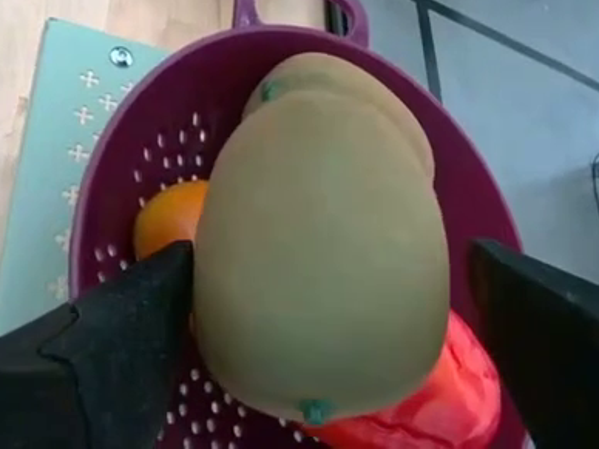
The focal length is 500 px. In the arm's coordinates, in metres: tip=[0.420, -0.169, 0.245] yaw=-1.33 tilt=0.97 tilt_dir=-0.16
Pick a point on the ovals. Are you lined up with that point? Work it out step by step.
Ovals: at (324, 258)
Going straight down, the gripper lands at: (329, 260)
Error right in the picture ≈ -0.012 m
Error up in the picture ≈ -0.007 m
Picture right, in the arm's axes = (cos(yaw), sin(yaw)) = (cos(-1.33), sin(-1.33)) = (0.238, -0.971)
Picture up, in the arm's axes = (-sin(yaw), cos(yaw)) = (0.971, 0.238)
Move = error right × picture right + error up × picture up = -0.012 × (0.238, -0.971) + (-0.007) × (0.971, 0.238) = (-0.010, 0.010) m
Target = tip + move = (0.420, -0.169) + (-0.010, 0.010) = (0.410, -0.159) m
Distance to move = √((-0.010)² + 0.010²) = 0.014 m
Lined up (within 0.02 m)? 0.014 < 0.02, so yes
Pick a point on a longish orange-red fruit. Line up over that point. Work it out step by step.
Longish orange-red fruit: at (451, 391)
Going straight down, the gripper lands at: (329, 260)
Error right in the picture ≈ 0.046 m
Error up in the picture ≈ -0.024 m
Picture right, in the arm's axes = (cos(yaw), sin(yaw)) = (cos(-1.33), sin(-1.33)) = (0.238, -0.971)
Picture up, in the arm's axes = (-sin(yaw), cos(yaw)) = (0.971, 0.238)
Move = error right × picture right + error up × picture up = 0.046 × (0.238, -0.971) + (-0.024) × (0.971, 0.238) = (-0.012, -0.050) m
Target = tip + move = (0.420, -0.169) + (-0.012, -0.050) = (0.408, -0.219) m
Distance to move = √((-0.012)² + (-0.050)²) = 0.051 m
Lined up already (within 0.02 m)? 0.051 ≥ 0.02, so no
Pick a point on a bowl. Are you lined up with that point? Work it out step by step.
Bowl: at (127, 196)
Going straight down, the gripper lands at: (329, 260)
Error right in the picture ≈ -0.038 m
Error up in the picture ≈ 0.021 m
Picture right, in the arm's axes = (cos(yaw), sin(yaw)) = (cos(-1.33), sin(-1.33)) = (0.238, -0.971)
Picture up, in the arm's axes = (-sin(yaw), cos(yaw)) = (0.971, 0.238)
Move = error right × picture right + error up × picture up = -0.038 × (0.238, -0.971) + 0.021 × (0.971, 0.238) = (0.011, 0.042) m
Target = tip + move = (0.420, -0.169) + (0.011, 0.042) = (0.431, -0.127) m
Distance to move = √(0.011² + 0.042²) = 0.043 m
Lined up (within 0.02 m)? 0.043 ≥ 0.02, so no
